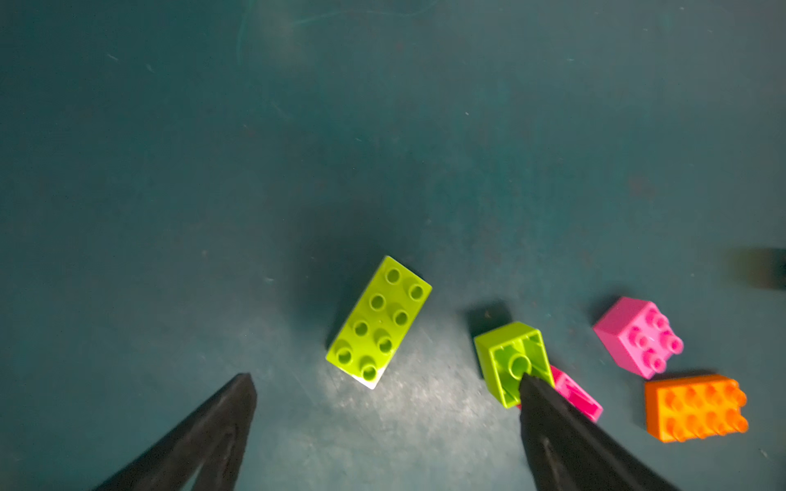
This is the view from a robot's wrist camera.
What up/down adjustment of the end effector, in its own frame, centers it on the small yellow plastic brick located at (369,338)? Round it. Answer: Move 1 inch down.
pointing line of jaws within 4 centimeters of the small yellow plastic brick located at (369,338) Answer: Yes
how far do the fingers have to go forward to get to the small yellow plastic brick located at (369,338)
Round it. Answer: I'd say 2 inches.
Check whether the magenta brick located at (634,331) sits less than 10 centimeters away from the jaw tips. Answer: No
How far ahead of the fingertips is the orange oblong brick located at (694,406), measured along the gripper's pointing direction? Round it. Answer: Roughly 2 inches ahead of the tips.
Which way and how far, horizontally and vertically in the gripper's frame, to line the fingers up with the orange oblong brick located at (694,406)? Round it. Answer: Move 8 inches to the right and 3 inches down.
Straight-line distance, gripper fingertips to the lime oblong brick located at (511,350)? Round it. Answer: 4 inches away.
